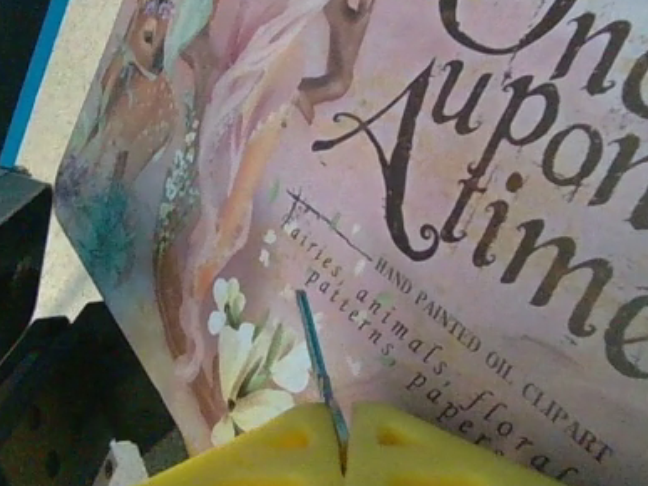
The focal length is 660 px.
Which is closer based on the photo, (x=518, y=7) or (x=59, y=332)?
(x=518, y=7)

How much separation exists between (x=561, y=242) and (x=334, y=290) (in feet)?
0.14

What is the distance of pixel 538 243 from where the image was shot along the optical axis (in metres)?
0.09

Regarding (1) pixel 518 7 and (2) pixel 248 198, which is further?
(2) pixel 248 198

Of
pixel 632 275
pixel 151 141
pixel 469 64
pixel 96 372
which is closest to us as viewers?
pixel 632 275

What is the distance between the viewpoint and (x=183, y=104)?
16.0cm

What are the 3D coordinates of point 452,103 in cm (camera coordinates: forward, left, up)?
(9.9, -2.0, 2.2)

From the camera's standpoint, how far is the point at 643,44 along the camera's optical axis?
0.08m

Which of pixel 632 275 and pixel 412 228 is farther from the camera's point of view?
pixel 412 228

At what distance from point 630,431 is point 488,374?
2.0 centimetres

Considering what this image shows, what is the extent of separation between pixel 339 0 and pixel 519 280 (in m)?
0.07

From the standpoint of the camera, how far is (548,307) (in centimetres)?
8.4

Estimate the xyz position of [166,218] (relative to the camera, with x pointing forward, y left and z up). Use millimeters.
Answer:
(159, 38, 6)

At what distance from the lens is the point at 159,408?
0.667ft

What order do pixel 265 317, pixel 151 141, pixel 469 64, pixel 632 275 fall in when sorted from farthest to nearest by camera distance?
pixel 151 141
pixel 265 317
pixel 469 64
pixel 632 275

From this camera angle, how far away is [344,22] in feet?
0.39

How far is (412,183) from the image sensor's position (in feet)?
0.34

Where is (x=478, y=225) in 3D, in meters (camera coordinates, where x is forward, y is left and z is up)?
(0.093, -0.022, 0.003)

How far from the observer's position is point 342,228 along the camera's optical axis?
0.11 meters

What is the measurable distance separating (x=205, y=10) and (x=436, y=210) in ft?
0.30

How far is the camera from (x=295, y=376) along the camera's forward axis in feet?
0.39

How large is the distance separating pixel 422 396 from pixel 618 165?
0.04 m

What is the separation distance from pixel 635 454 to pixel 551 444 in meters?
0.01
